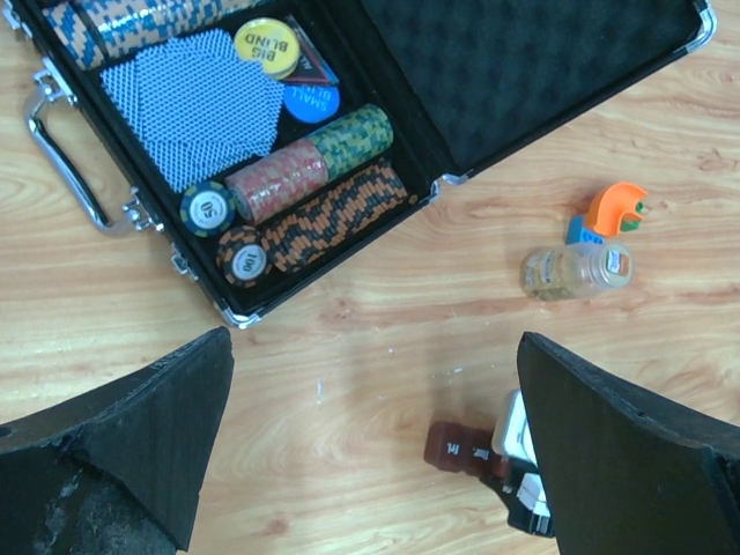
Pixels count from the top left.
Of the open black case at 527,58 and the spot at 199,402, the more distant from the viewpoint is the open black case at 527,58.
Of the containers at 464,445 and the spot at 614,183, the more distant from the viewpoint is the spot at 614,183.
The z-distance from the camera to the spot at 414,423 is 43 cm.
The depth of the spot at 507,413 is 30 cm.
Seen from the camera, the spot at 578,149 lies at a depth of 55 cm.
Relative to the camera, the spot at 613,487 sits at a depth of 9 cm.
